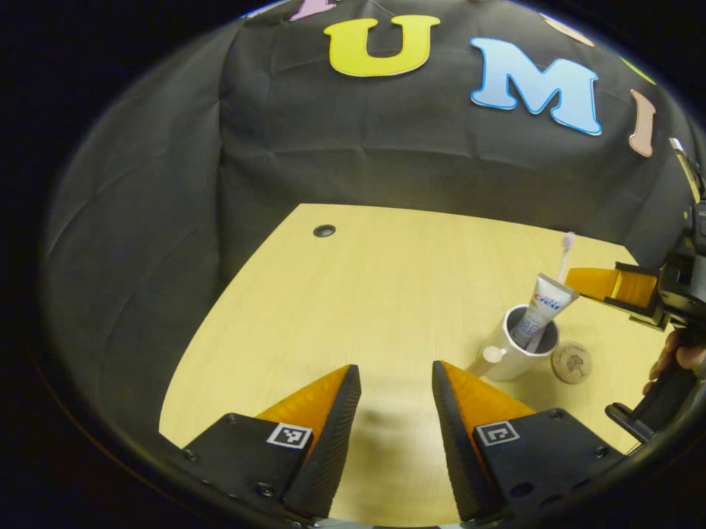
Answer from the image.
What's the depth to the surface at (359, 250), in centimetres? 55.4
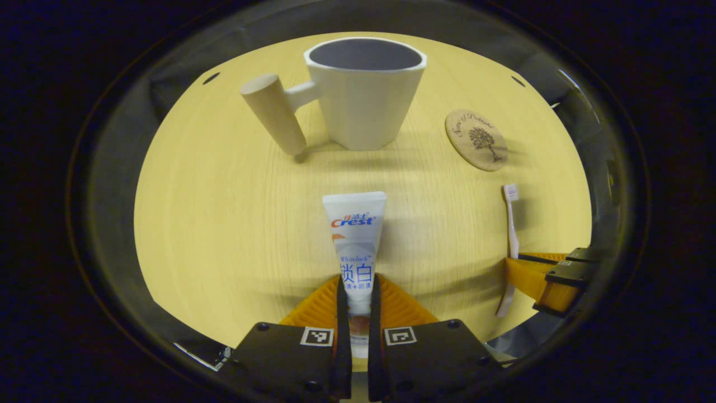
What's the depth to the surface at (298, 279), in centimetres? 15.0
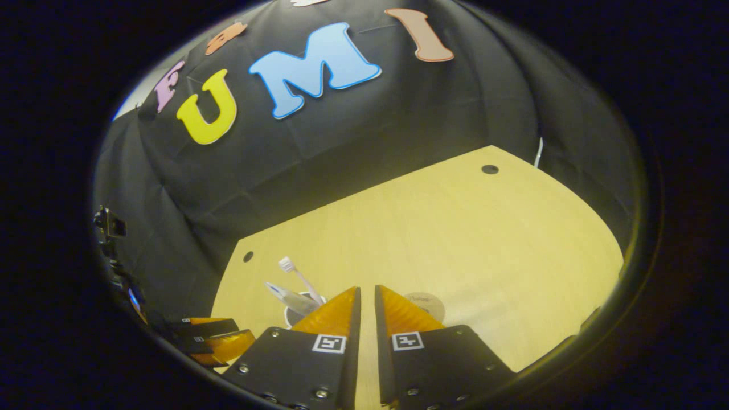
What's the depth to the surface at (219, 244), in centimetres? 69.3
